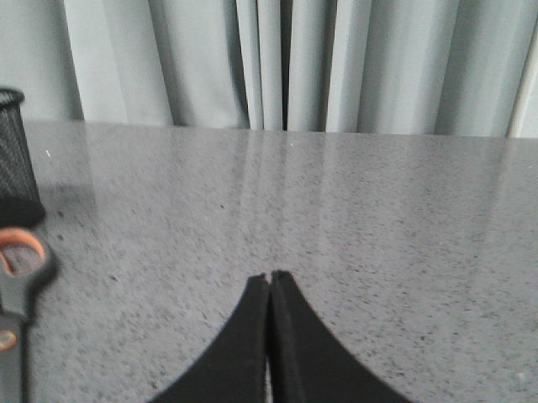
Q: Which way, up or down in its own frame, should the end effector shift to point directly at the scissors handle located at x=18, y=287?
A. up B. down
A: B
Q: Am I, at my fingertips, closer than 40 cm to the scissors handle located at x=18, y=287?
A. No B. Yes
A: B
